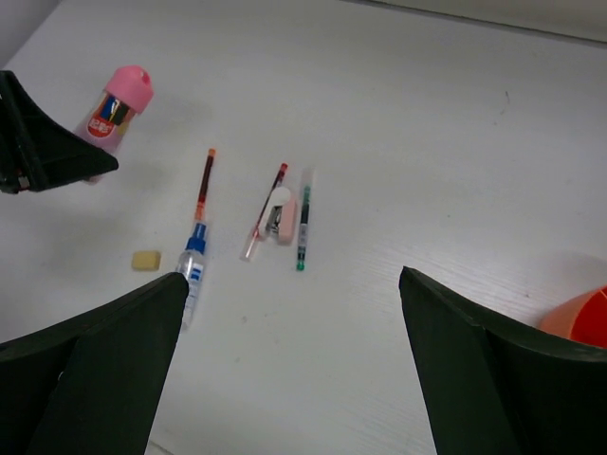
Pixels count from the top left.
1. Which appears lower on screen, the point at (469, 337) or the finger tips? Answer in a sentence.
The point at (469, 337) is lower in the image.
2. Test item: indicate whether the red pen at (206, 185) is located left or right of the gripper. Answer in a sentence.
The side of the gripper that the red pen at (206, 185) is on is the left.
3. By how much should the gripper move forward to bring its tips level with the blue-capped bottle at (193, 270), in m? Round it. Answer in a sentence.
Projected onto the approach axis, the distance from the fingertips to the blue-capped bottle at (193, 270) comes to 0.17 m.
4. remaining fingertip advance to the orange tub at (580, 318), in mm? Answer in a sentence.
In the gripper's forward direction, the gap from the tips to the orange tub at (580, 318) measures 69 mm.
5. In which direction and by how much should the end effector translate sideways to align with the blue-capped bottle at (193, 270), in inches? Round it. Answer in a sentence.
Taken left-right from the claw, the blue-capped bottle at (193, 270) is located 5 in left.
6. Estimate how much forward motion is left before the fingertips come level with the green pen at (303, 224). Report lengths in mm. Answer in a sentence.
The forward offset of the green pen at (303, 224) from the gripper's fingertips along the tool axis is 228 mm.
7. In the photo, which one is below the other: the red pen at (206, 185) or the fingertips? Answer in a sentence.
In the photo, the fingertips are below the red pen at (206, 185).
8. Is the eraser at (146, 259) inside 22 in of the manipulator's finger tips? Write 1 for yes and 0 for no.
1
